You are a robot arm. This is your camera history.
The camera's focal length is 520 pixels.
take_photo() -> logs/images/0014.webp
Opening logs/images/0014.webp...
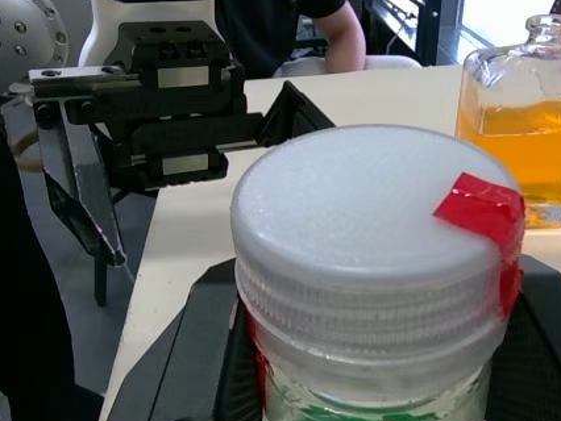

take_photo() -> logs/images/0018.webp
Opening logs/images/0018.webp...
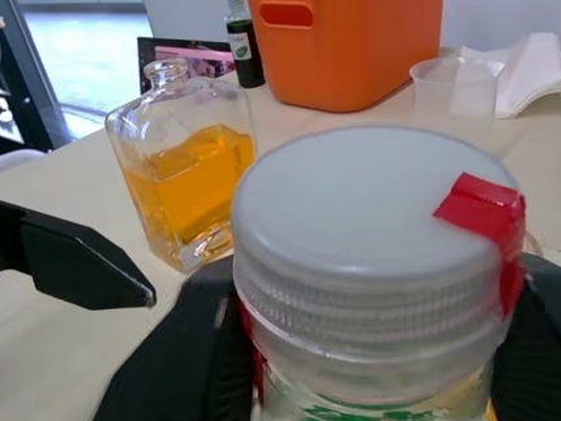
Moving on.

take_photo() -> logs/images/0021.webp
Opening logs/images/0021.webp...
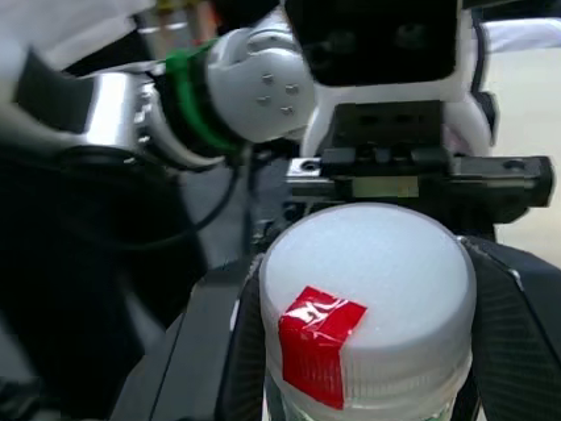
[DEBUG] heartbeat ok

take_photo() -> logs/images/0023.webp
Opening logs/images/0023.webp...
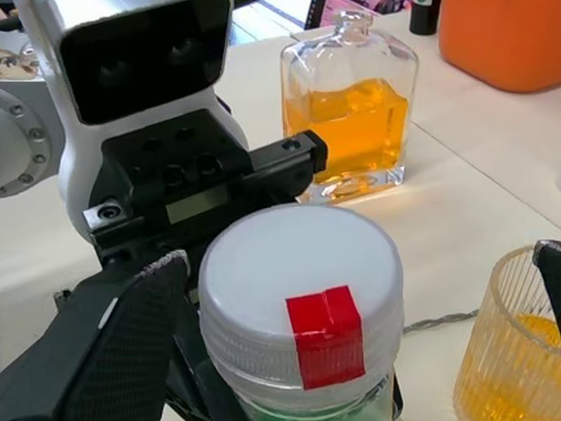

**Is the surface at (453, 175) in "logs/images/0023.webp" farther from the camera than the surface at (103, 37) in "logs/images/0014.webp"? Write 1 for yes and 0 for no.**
1

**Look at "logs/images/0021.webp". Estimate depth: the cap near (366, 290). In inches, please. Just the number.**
3.2

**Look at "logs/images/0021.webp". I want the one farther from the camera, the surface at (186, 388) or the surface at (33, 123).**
surface at (33, 123)

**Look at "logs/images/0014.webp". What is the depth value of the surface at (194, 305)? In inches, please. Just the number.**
2.9

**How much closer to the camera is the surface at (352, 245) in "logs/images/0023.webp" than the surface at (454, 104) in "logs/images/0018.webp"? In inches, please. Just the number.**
12.7

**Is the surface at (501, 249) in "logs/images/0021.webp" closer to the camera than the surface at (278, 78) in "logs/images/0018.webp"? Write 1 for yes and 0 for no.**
1

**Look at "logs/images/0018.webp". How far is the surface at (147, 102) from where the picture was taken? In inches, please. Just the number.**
13.9

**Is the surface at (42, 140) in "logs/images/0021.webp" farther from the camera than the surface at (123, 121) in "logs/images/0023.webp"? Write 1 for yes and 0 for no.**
1

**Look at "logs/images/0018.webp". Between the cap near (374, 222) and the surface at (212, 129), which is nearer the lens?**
cap near (374, 222)

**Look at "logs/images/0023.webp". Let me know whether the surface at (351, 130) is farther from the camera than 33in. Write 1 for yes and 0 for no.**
0

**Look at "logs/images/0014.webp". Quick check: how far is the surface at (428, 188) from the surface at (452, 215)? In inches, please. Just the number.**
0.2

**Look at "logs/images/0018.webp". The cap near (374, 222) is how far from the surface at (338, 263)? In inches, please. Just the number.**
0.3

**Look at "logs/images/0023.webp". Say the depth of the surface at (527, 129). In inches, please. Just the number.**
20.0

